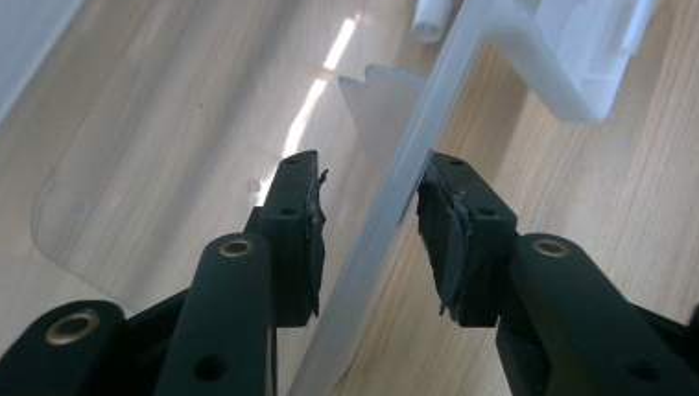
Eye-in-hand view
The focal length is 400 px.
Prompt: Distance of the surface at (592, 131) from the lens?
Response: 15.9 cm

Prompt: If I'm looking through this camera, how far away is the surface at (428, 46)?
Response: 17.9 cm

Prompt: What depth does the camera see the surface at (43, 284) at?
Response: 18.4 cm

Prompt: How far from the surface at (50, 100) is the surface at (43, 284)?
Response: 9.7 cm

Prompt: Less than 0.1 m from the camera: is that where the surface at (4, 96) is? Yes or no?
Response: no

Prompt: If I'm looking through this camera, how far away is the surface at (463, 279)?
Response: 7.7 cm

